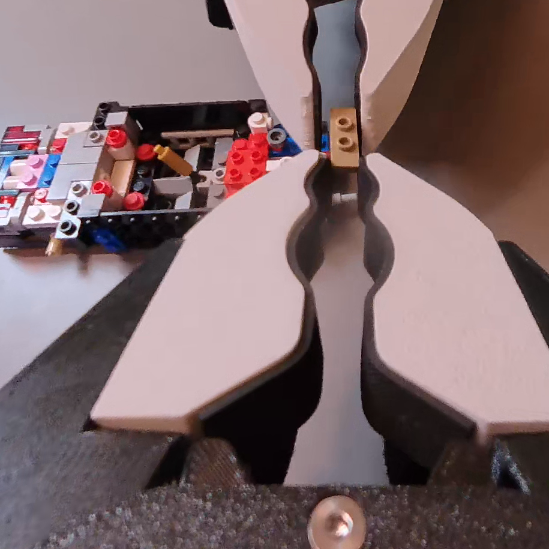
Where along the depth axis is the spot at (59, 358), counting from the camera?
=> 79 millimetres
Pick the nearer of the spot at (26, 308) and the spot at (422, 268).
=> the spot at (422, 268)
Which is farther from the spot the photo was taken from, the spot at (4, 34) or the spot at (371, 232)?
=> the spot at (4, 34)
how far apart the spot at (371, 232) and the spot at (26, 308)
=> 156 millimetres
